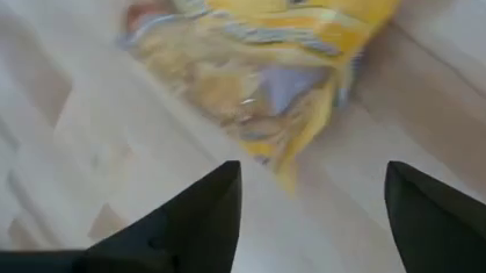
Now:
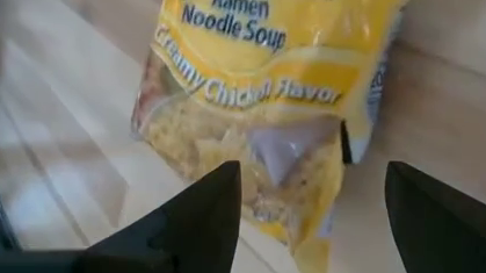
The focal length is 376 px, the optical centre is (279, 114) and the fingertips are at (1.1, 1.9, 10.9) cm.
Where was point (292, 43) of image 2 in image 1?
[312, 2]
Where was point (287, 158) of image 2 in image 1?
[290, 95]
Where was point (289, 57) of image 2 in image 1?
[307, 13]
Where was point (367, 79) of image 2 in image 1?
[362, 44]
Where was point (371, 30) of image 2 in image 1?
[379, 10]
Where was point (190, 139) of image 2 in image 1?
[190, 60]
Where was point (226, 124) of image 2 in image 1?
[230, 54]
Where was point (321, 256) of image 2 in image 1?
[295, 169]
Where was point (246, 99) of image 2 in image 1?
[254, 37]
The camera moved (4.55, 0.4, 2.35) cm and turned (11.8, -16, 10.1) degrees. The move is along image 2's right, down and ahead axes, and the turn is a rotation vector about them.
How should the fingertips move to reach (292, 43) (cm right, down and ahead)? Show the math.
Match in image 1: (312, 2)
Lens distortion: small
With the camera's turn undone = (312, 2) rotated by (-11.8, 16, -10.1) degrees = (405, 65)
Shift in x = 405 − 292 = 113 px
Pixels from centre = 405 − 279 = 126 px
Depth = (focal length × move right − pixels from centre × move ahead) / shift = (376 × 4.55 − 126 × 2.35) / 113 = (1710.8 − 296.1) / 113 = 1414.7 / 113 = 12.5 cm
Right of the camera = (x − centre x) × depth / focal length = (292 − 279) × 12.5 / 376 = 0.4 cm
Down from the camera = (y − centre y) × depth / focal length = (43 − 114) × 12.5 / 376 = -2.4 cm
From the fingertips = (right, down, depth) − fingertips = (0.4, -2.4, 12.5) − (1.1, 1.9, 10.9) = (-0.7, -4.3, 1.6) cm
If I closed now, would that point be between the fingertips? no
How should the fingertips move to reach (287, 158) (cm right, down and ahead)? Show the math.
Match in image 1: (290, 95)
Lens distortion: small
With the camera's turn undone = (290, 95) rotated by (-11.8, 16, -10.1) degrees = (403, 163)
Shift in x = 403 − 287 = 116 px
Pixels from centre = 403 − 279 = 124 px
Depth = (focal length × move right − pixels from centre × move ahead) / shift = (376 × 4.55 − 124 × 2.35) / 116 = (1710.8 − 291.4) / 116 = 1419.4 / 116 = 12.2 cm
Right of the camera = (x − centre x) × depth / focal length = (287 − 279) × 12.2 / 376 = 0.3 cm
Down from the camera = (y − centre y) × depth / focal length = (158 − 114) × 12.2 / 376 = 1.4 cm
From the fingertips = (right, down, depth) − fingertips = (0.3, 1.4, 12.2) − (1.1, 1.9, 10.9) = (-0.8, -0.5, 1.3) cm
If I closed now, would that point be between the fingertips? maybe
